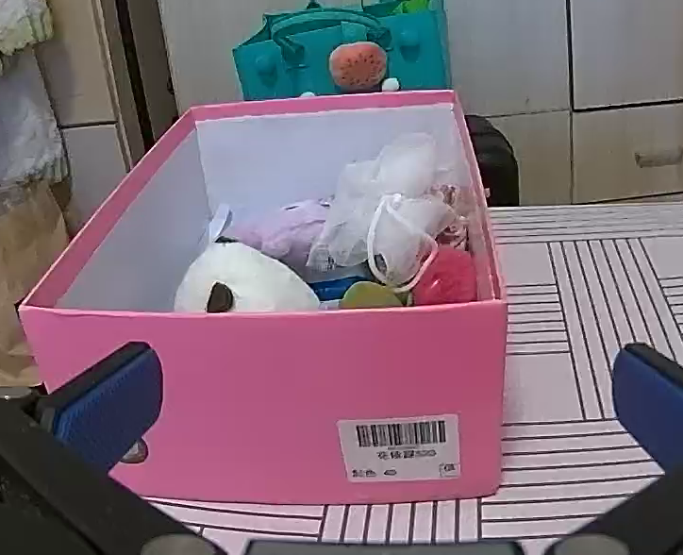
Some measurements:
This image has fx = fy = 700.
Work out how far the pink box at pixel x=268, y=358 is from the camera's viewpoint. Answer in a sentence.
I'd estimate 27.6 cm.
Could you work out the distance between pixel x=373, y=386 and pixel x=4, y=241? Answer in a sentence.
That's roughly 112.0 cm.
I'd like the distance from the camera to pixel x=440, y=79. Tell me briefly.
Maybe 98.8 cm.
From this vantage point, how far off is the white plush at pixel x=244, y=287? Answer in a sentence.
Its depth is about 36.9 cm.
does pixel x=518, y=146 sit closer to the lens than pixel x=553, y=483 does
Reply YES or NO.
NO
